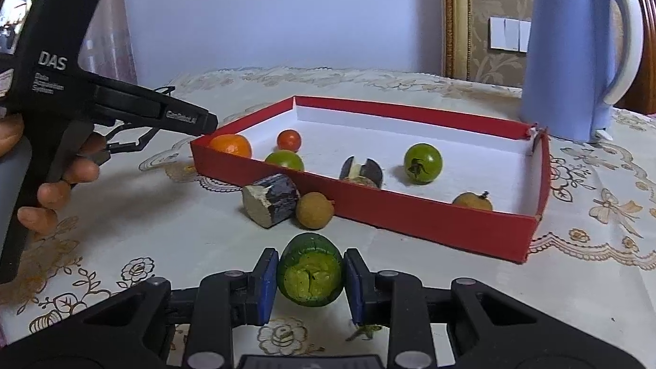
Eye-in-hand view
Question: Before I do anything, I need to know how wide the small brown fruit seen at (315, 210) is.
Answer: 26 mm.

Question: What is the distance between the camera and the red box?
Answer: 344 mm.

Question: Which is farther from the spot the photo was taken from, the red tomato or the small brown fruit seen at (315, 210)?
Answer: The red tomato.

